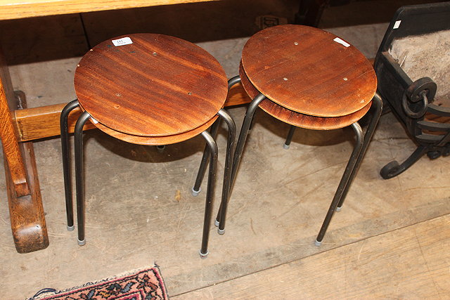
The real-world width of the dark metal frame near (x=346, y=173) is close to 0.40 meters.
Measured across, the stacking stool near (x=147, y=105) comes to 0.38 meters.
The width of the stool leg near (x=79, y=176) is 0.02 meters.
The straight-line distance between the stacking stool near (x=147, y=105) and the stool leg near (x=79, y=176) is 0.26 meters.
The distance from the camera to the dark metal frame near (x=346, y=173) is 1.82 meters.
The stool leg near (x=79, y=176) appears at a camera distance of 1.70 meters.
